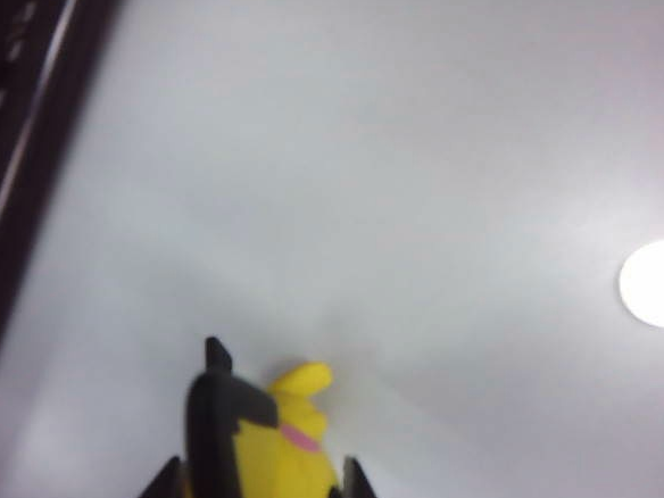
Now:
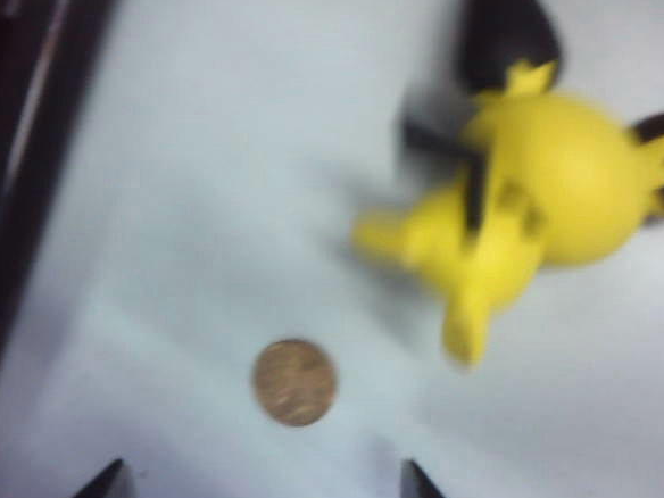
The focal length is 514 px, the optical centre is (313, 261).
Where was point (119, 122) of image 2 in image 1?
[66, 264]
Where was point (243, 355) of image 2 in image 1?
hidden
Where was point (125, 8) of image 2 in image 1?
[74, 169]
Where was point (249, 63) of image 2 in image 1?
[177, 215]
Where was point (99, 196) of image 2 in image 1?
[47, 328]
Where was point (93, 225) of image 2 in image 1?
[41, 355]
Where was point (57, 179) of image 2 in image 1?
[11, 313]
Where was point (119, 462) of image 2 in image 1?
on the gripper
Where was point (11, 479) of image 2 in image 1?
out of view
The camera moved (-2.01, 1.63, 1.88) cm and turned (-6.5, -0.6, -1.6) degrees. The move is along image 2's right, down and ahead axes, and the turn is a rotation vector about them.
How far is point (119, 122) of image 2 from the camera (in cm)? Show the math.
In image 1: (66, 264)
Lens distortion: small
Corrected for the turn = (66, 264) rotated by (6.5, 0.6, 1.6) degrees = (72, 199)
Shift in y = 199 − 122 = 77 px
Pixels from centre = 199 − 261 = -62 px
Depth = (focal length × move down − pixels from centre × move ahead) / shift = (514 × 1.63 − (-62) × 1.88) / 77 = (837.82 − (-116.56)) / 77 = 954.38 / 77 = 12.4 cm
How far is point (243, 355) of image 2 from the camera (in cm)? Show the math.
In image 1: hidden, so can't triangulate
Depth by eye ≈ 12.1 cm
